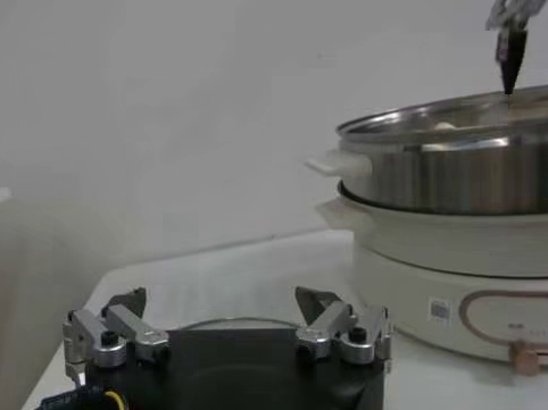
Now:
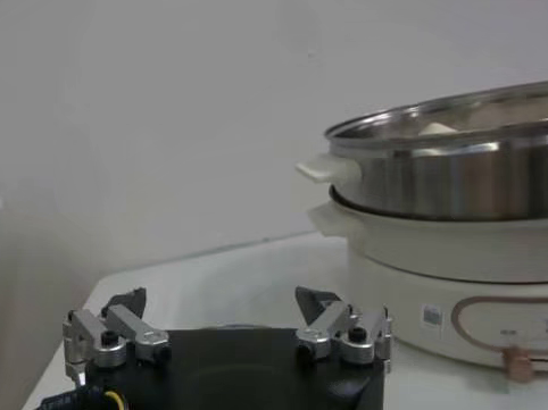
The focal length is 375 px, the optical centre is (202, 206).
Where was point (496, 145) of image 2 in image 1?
[505, 141]
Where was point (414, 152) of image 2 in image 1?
[423, 147]
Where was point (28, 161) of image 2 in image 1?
[37, 154]
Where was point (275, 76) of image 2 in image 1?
[284, 75]
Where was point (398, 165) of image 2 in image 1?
[408, 159]
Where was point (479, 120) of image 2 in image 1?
[487, 122]
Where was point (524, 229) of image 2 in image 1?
[533, 224]
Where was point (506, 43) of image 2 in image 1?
hidden
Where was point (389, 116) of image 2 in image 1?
[399, 115]
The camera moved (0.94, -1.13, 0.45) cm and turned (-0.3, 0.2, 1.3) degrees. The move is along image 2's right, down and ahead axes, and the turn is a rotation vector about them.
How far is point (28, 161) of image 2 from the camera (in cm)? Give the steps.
Same point in image 1: (37, 154)
Lens distortion: small
With the camera's turn undone = (37, 154) rotated by (0.3, -0.2, -1.3) degrees = (34, 156)
Parallax in x = 34 - 28 = 6 px, too small to triangulate
Depth ~ 71.1 cm
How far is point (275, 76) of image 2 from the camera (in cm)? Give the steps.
Same point in image 1: (284, 75)
Lens distortion: small
With the camera's turn undone = (284, 75) rotated by (0.3, -0.2, -1.3) degrees = (280, 71)
Parallax in x = 280 - 275 = 5 px, too small to triangulate
Depth ~ 66.4 cm
